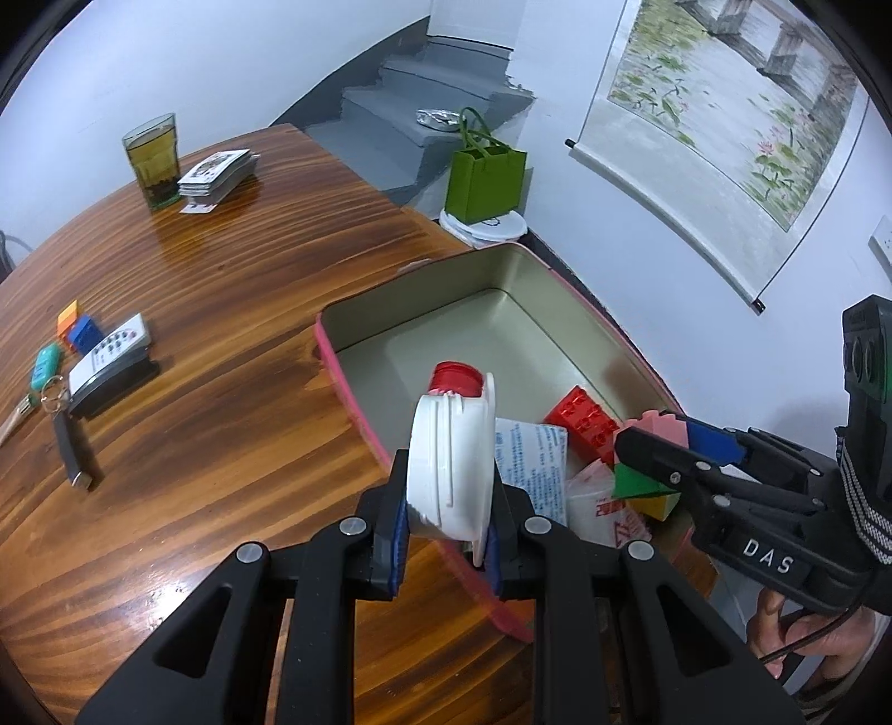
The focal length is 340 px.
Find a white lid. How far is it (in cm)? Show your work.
Position in the image: (452, 469)
Edge pixels: (408, 466), (494, 470)
Size in the image = √((494 − 408)² + (470 − 466)²) = 86 px
Real size ≈ 2.4 cm
Distance from the camera = focal length × real size ÷ size in the image = 340 × 2.4 ÷ 86 = 9.5 cm
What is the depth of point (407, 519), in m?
0.09
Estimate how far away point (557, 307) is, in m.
0.26
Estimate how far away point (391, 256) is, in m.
0.32
